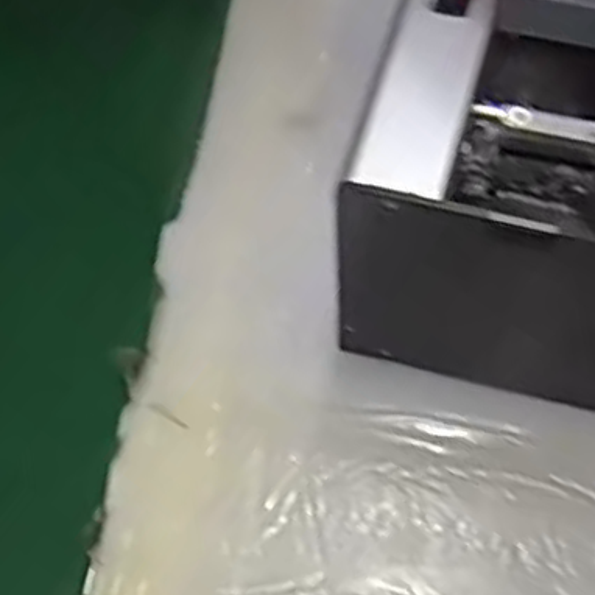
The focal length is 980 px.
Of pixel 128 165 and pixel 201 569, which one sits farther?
pixel 128 165

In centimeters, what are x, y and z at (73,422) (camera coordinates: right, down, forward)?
(-16.9, 9.5, 74.2)

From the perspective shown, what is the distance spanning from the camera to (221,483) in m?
0.464

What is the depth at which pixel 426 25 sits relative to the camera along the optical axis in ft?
1.336

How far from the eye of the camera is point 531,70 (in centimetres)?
47.5

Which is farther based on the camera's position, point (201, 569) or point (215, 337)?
point (215, 337)

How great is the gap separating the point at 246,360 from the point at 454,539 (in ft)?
0.434

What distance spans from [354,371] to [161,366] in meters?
0.097

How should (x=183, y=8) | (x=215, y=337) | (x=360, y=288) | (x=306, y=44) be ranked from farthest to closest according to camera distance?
(x=183, y=8) → (x=306, y=44) → (x=215, y=337) → (x=360, y=288)

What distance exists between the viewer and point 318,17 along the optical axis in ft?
2.185

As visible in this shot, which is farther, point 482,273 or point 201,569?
point 201,569

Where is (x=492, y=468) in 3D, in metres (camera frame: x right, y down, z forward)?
(0.093, 0.081, 0.461)

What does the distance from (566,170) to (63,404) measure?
1.433 ft

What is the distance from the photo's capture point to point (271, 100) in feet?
1.907

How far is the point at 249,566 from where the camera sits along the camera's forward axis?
447 mm

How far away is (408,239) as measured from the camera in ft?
1.283

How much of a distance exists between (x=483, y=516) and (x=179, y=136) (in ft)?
1.294

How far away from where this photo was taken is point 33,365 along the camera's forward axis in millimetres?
744

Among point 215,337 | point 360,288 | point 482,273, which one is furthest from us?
point 215,337

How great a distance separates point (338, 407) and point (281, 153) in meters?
0.167

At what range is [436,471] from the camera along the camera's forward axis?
460 mm

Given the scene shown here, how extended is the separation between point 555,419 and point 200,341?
0.588 feet

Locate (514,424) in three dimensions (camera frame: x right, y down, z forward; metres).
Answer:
(0.106, 0.062, 0.471)
